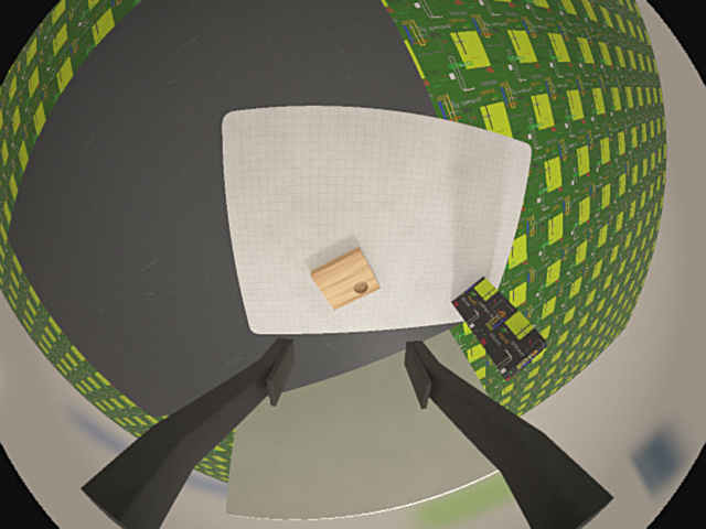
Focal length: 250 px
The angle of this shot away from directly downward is 29°.
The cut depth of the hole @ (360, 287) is 0.7 centimeters.
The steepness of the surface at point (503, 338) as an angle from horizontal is 90°.
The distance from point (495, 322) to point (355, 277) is 18.1 centimeters.
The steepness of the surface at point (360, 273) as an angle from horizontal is 0°.
